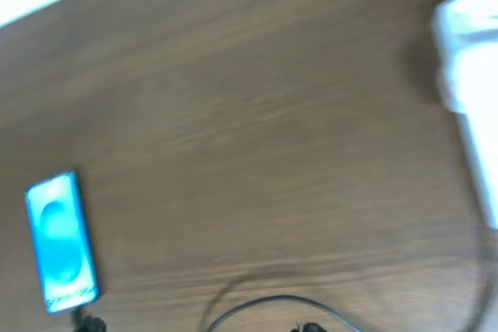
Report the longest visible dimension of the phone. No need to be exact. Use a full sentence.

The physical length of the phone comes to roughly 6 in.

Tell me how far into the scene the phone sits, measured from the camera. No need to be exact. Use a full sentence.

The depth of the phone is 17 in.

